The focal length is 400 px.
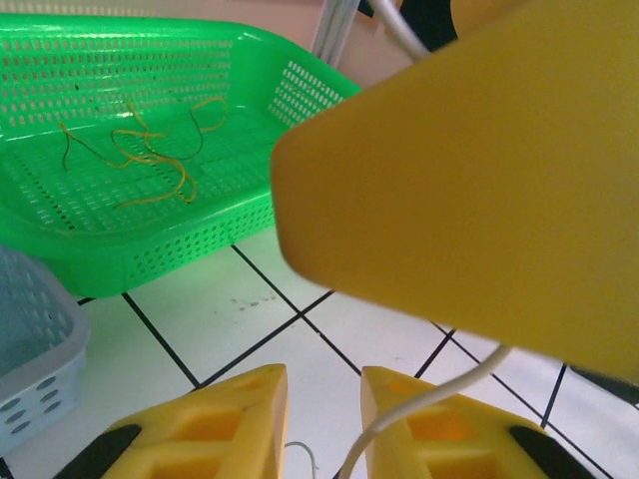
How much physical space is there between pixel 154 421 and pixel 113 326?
233 mm

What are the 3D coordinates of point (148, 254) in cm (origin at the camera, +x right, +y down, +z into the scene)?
(-10.9, 0.9, 25.4)

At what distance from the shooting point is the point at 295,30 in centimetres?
67.5

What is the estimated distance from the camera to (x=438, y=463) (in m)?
0.058

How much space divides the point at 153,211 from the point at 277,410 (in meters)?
0.311

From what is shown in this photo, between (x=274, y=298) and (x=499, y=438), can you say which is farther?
(x=274, y=298)

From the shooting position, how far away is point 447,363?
339 mm

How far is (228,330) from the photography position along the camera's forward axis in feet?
0.966

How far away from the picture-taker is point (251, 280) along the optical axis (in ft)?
1.095

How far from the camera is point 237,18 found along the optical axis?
0.573m

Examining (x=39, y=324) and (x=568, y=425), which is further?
(x=568, y=425)

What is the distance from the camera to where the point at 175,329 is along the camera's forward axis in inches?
11.06

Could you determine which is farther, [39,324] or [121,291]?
[121,291]

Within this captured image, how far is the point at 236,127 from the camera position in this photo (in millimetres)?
481

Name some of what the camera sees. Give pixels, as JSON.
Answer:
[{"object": "green plastic basket", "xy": [251, 214]}]

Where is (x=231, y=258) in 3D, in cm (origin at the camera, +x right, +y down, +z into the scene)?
(-7.5, 1.5, 34.4)

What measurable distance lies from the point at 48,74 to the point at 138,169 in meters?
0.108

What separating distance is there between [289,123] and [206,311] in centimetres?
29.2
